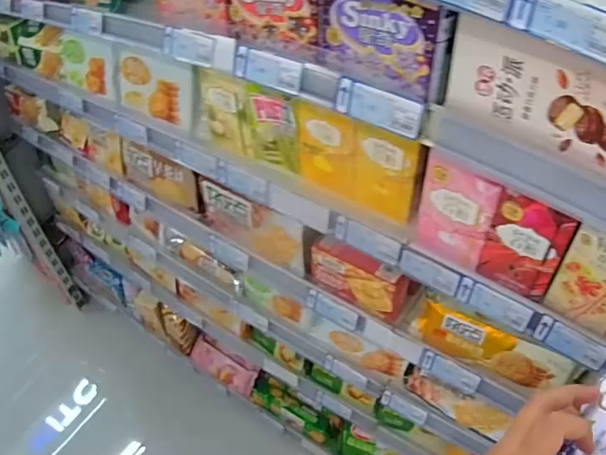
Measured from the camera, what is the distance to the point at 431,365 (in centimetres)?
77.5

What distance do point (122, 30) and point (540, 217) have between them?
0.629m

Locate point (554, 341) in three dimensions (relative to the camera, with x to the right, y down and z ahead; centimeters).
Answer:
(30.0, 13.4, 56.2)

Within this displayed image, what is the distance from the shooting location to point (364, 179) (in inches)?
26.12

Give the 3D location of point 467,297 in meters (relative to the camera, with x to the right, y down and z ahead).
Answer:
(0.200, 0.085, 0.613)

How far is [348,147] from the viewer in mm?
656

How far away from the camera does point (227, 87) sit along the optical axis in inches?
28.06

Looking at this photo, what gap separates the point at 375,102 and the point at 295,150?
0.744 feet

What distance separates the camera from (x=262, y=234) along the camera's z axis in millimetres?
866

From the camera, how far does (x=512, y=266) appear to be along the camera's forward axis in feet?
1.816

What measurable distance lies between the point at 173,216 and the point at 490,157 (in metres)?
0.696

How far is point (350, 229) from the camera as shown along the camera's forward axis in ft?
2.252

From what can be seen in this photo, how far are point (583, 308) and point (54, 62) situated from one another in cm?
108.8

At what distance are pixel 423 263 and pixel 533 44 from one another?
0.321 meters

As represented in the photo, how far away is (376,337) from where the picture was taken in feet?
2.685

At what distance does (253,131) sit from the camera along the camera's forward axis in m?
0.764

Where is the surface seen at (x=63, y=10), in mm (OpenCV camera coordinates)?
(-424, -382, 790)
